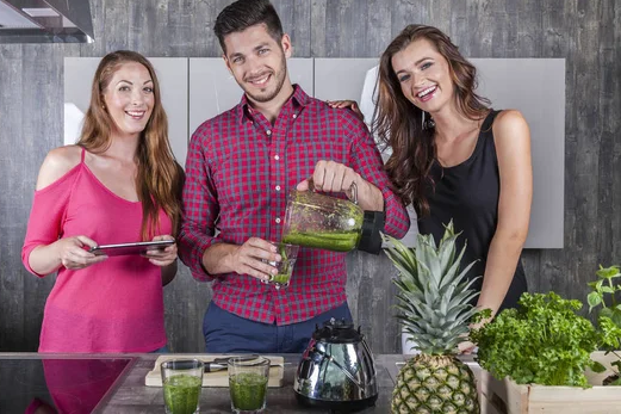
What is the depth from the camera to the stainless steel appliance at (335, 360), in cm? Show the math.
Edges: (335, 319), (335, 410)
True size parallel to the image plane ≈ 17.9 cm
Apparent size = 410 - 319 = 91 px
Focal length ≈ 680 px
Depth = focal length · true size / apparent size = 680 · 17.9 / 91 = 133.8 cm
